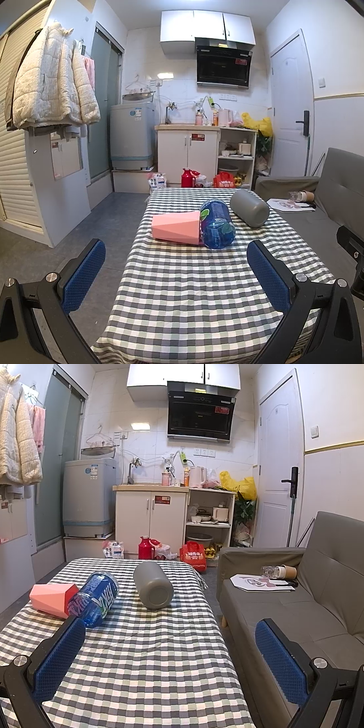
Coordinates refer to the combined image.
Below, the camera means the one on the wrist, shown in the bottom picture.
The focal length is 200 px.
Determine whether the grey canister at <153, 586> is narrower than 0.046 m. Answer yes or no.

No.

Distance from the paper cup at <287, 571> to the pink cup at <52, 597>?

The distance is about 117.0 cm.

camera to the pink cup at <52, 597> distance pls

Approximately 32.3 cm.

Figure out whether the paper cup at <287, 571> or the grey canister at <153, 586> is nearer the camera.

That's the grey canister.

